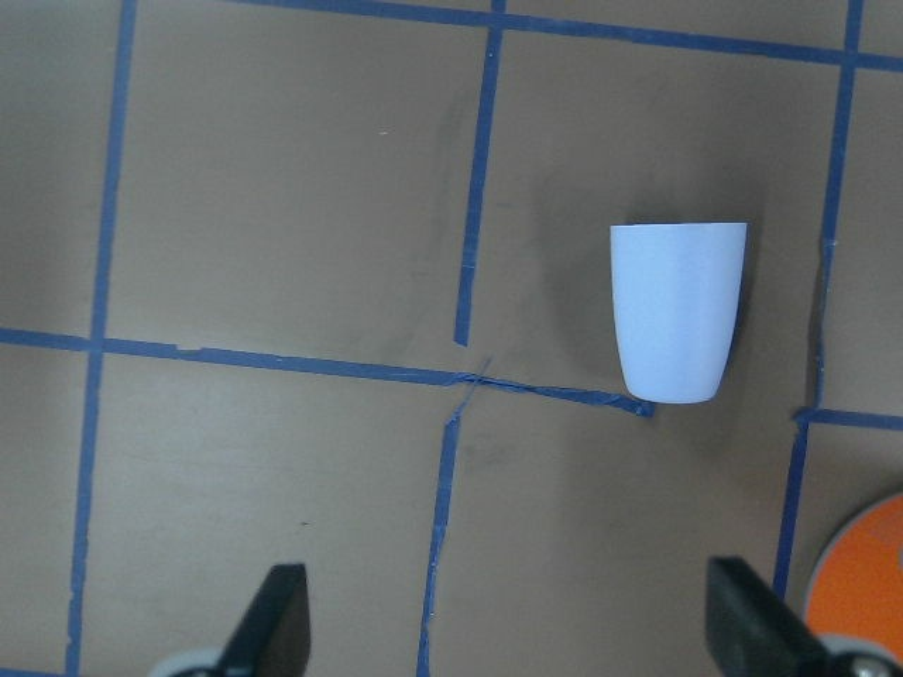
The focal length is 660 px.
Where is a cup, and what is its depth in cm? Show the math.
Location: (675, 271)
Edge pixels: (678, 223), (678, 402)
Span in pixels = 402 - 223 = 179 px
Real span ~ 10.7 cm
Depth = focal length * real span / span in pixels = 660 * 10.7 / 179 = 39.5 cm
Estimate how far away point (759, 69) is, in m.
0.434
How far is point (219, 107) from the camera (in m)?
0.434
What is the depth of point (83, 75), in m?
0.432
